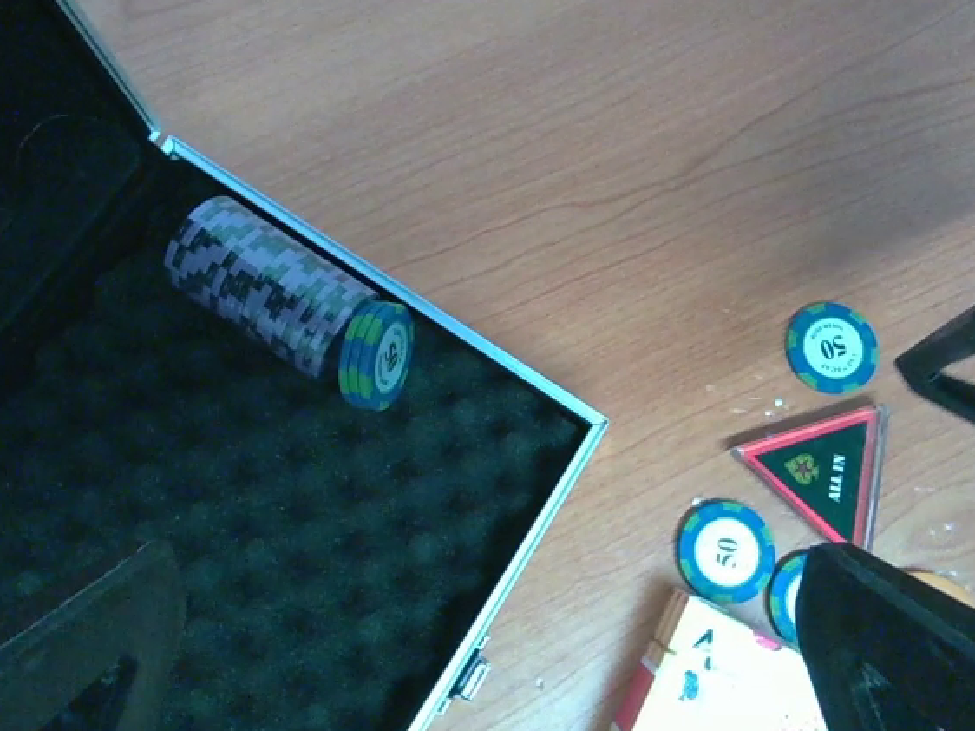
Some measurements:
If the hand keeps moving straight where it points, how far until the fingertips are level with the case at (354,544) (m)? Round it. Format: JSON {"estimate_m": 0.12}
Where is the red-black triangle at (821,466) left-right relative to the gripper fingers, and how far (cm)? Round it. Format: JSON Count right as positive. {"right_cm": 14}
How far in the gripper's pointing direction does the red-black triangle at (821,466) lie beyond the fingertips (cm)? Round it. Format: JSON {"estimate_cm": 16}
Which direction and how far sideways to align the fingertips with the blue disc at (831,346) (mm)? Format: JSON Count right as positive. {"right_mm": 147}
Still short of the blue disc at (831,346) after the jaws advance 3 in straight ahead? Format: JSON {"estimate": true}
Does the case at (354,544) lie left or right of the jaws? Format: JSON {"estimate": "left"}
